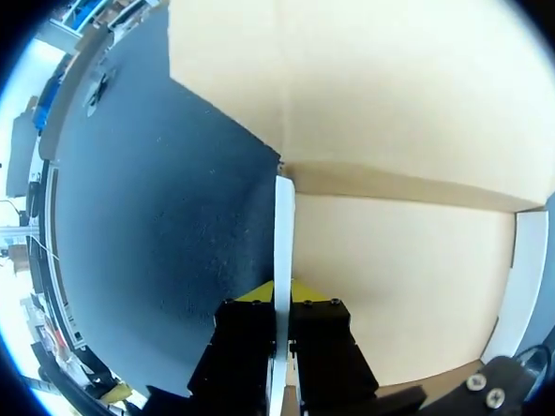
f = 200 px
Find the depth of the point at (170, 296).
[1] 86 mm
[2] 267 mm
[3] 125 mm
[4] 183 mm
3

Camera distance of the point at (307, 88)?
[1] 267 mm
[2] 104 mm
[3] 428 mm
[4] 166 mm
2

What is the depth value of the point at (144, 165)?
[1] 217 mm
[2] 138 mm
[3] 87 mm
2

